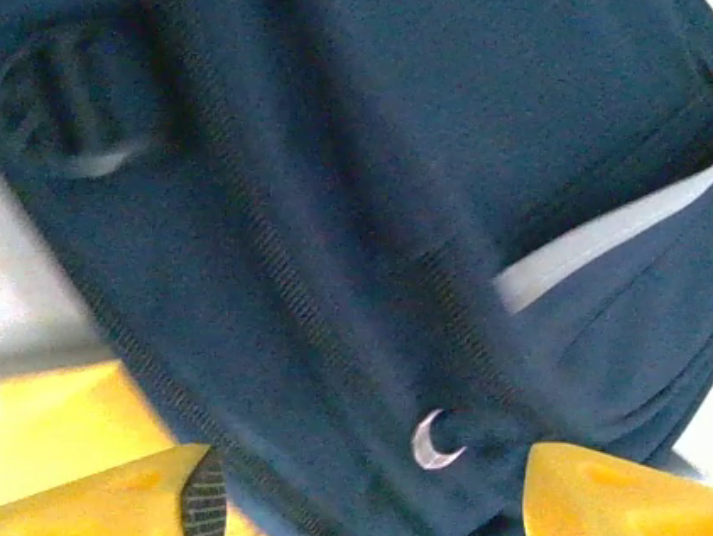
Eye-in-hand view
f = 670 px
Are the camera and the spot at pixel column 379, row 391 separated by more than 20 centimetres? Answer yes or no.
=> No.
